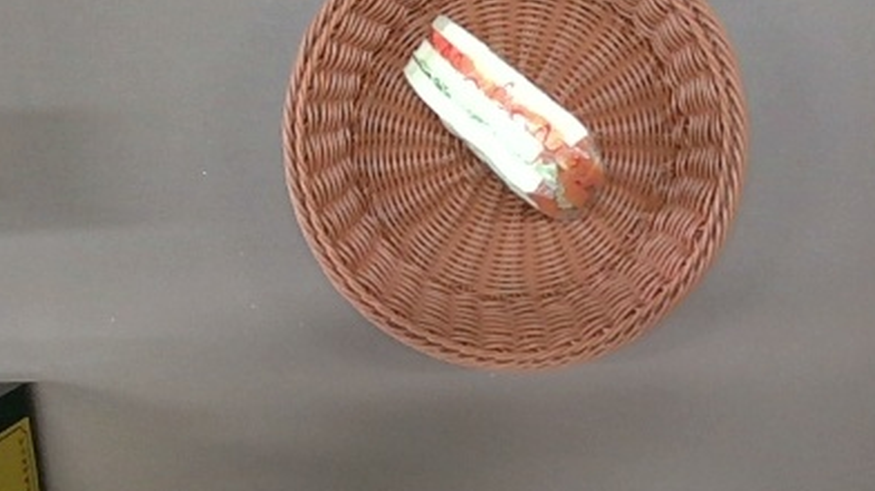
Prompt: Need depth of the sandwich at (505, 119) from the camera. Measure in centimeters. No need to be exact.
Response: Maybe 49 cm.

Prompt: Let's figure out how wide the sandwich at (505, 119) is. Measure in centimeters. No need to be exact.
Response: Looks like 5 cm.

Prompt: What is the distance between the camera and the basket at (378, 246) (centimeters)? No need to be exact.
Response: Approximately 59 cm.

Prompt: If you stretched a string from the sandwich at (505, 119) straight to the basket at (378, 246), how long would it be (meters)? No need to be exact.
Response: approx 0.15 m

